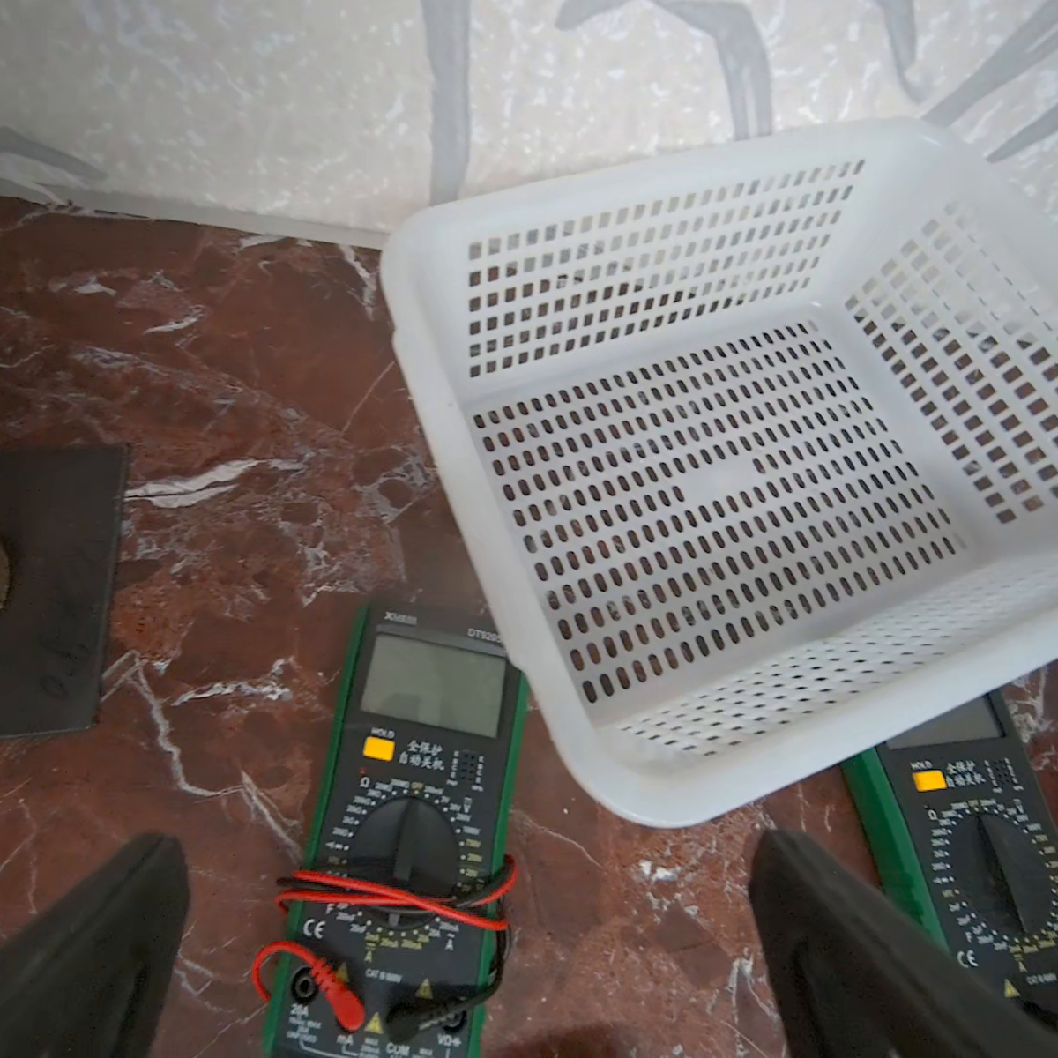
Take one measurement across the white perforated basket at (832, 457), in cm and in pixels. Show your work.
Actual size ≈ 27.0 cm
Opposite edges: (698, 151), (956, 704)
Size in pixels = √((956 − 698)² + (704 − 151)²) = 610 px
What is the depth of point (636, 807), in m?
0.186
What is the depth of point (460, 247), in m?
0.289
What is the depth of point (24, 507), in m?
0.314
